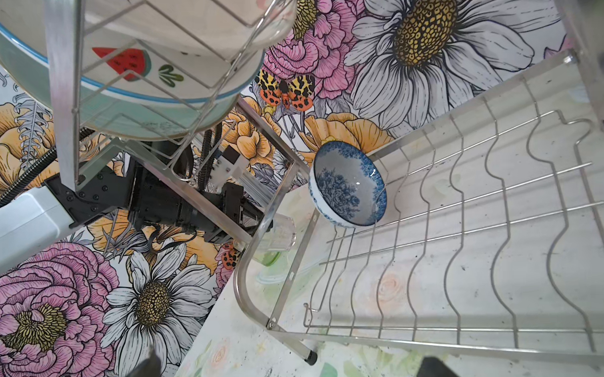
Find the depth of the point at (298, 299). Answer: 44.5 cm
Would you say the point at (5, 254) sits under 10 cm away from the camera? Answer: No
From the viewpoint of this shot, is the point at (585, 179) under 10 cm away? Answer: No
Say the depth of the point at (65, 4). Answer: 9.9 cm
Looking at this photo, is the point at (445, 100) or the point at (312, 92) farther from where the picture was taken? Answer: The point at (312, 92)
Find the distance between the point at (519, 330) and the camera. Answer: 20.8 cm
